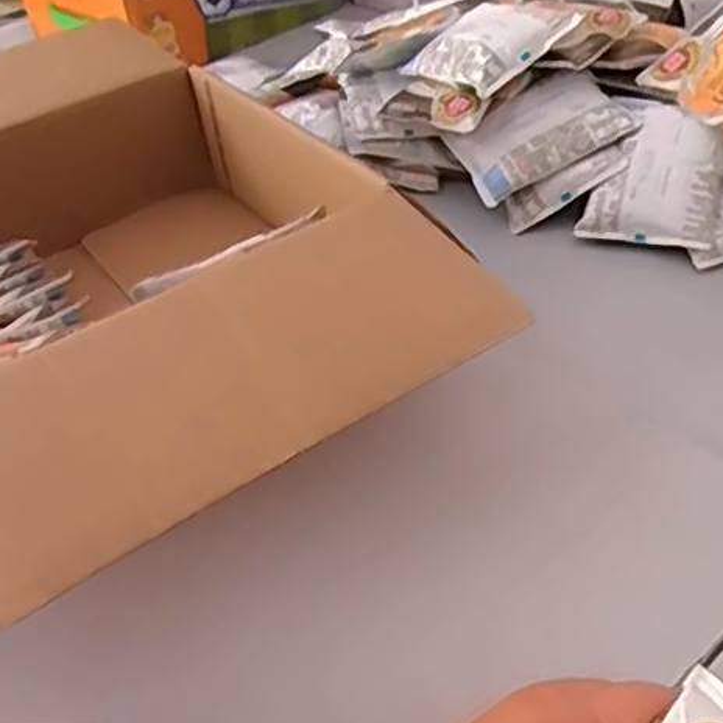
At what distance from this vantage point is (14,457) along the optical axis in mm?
407

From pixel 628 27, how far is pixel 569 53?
61mm

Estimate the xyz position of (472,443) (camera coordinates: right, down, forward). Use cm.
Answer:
(6.4, 4.7, 50.6)

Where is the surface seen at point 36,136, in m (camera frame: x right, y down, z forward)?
(-0.251, -0.174, 0.704)

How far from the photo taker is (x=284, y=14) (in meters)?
1.103

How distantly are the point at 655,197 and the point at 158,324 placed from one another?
15.11 inches

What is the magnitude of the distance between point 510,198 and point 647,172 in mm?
104

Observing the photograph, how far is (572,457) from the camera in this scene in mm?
504

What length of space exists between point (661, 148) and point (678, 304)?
0.431 feet

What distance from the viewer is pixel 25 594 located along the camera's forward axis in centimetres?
37.2

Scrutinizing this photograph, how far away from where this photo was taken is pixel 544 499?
0.483 m

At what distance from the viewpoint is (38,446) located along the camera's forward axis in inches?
16.10

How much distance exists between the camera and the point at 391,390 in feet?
1.438

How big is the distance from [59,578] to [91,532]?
2.3 centimetres

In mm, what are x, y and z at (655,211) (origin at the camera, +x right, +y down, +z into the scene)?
(214, -108, 648)

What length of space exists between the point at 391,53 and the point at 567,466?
1.419 feet

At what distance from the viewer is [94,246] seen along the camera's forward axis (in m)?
0.747

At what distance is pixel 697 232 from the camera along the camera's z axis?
63.6cm
